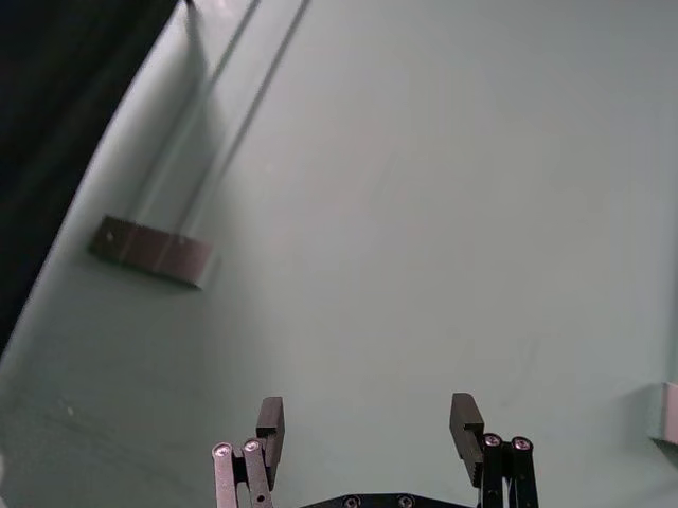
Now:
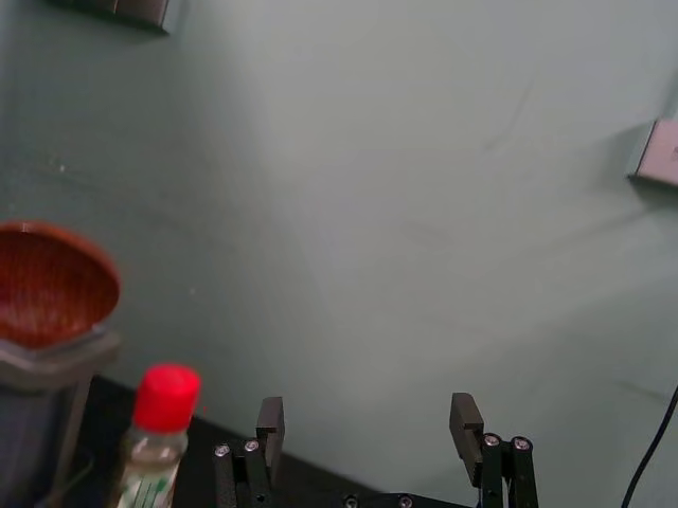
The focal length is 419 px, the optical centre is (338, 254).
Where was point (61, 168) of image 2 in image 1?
[69, 411]
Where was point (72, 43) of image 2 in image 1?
[110, 293]
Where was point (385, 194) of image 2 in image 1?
[402, 451]
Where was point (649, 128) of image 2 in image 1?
[660, 389]
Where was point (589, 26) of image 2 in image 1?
[578, 294]
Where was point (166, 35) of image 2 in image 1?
[198, 290]
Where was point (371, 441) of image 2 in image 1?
out of view
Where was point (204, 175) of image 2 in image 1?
[216, 424]
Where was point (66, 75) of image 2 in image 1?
[97, 320]
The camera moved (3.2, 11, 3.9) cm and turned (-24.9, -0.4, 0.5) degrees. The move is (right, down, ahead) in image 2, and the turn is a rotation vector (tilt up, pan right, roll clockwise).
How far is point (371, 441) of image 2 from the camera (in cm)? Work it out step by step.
Match in image 1: out of view, so can't triangulate
Depth by eye: about 75.5 cm
